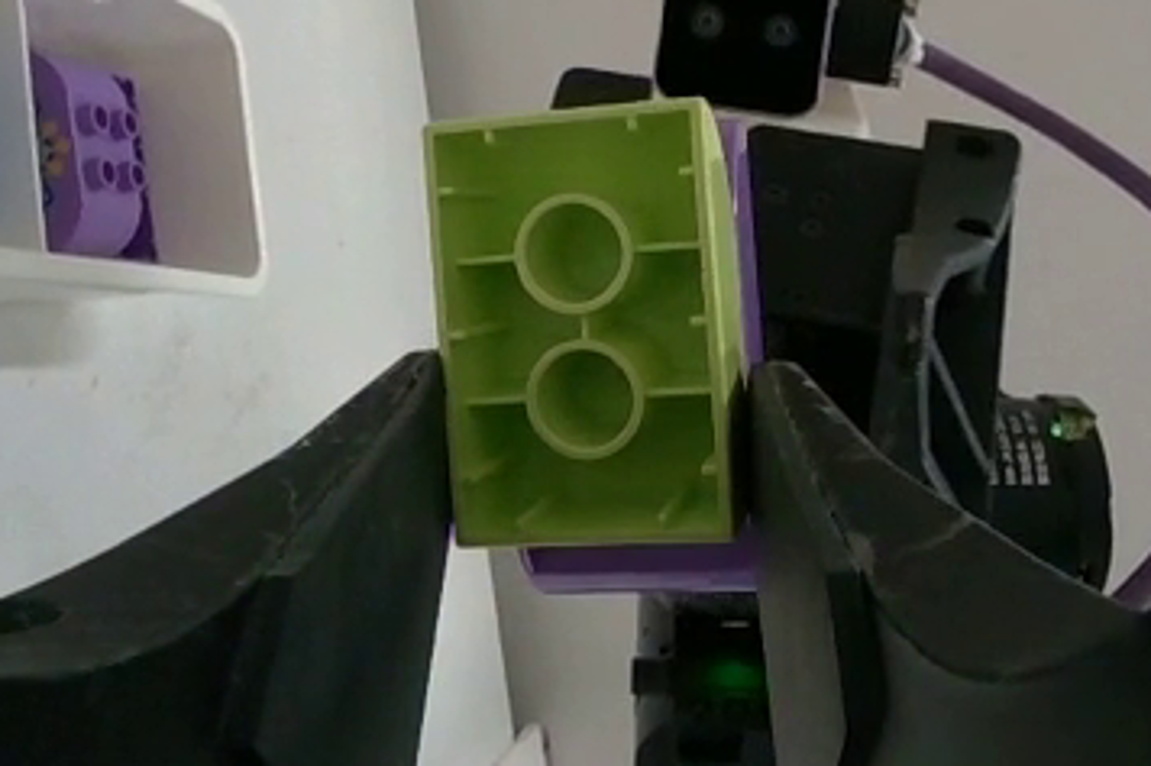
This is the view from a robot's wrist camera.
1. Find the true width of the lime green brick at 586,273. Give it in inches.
1.3 inches.
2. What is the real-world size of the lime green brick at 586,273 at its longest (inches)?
1.8 inches.
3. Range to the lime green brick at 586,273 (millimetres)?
138 millimetres.
